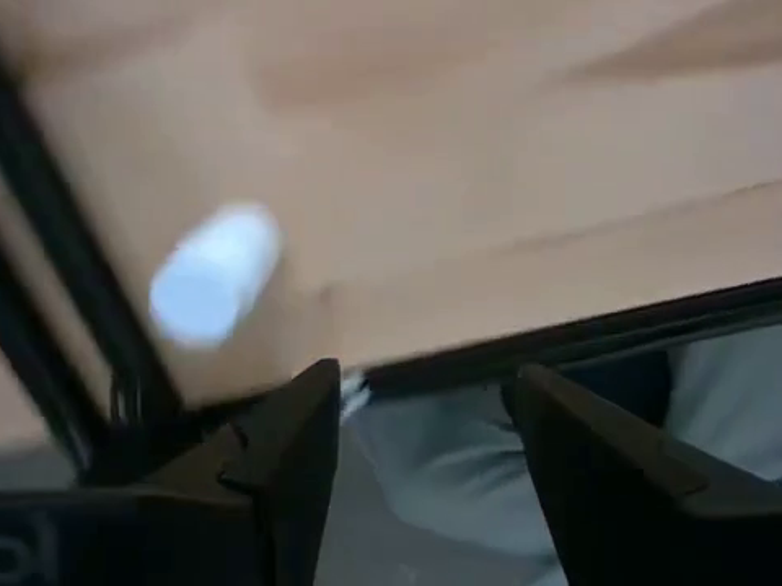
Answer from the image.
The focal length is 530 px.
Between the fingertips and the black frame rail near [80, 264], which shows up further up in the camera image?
the black frame rail near [80, 264]
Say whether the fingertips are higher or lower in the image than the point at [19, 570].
higher
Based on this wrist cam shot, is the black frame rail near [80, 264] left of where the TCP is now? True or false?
true
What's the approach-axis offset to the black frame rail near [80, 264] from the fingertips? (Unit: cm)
17.1cm
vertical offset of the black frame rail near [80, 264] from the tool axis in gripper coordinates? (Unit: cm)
2.2cm down
